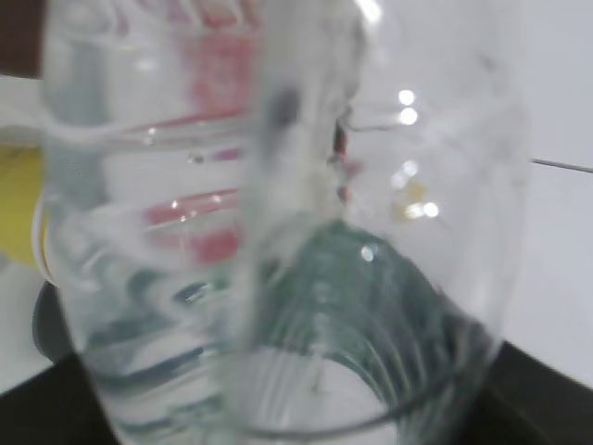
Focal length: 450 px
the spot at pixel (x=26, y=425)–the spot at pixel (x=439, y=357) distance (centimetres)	6.3
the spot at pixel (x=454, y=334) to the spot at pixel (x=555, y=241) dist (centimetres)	31.4
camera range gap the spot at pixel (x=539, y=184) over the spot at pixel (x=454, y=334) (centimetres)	26.8
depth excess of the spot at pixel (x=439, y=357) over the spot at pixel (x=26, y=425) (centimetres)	2.1
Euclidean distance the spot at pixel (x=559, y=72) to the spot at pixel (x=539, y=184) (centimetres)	8.4
